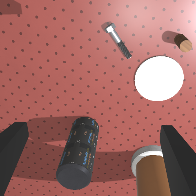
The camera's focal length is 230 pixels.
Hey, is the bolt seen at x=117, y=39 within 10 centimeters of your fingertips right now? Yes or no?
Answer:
No.
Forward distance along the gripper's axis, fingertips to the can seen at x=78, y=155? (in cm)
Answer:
15.4 centimeters.
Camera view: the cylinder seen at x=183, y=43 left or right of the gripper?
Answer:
Right.
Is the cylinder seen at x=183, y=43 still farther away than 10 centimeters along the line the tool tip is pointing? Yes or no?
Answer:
Yes.
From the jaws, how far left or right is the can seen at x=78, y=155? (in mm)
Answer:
Left: 43 millimeters.
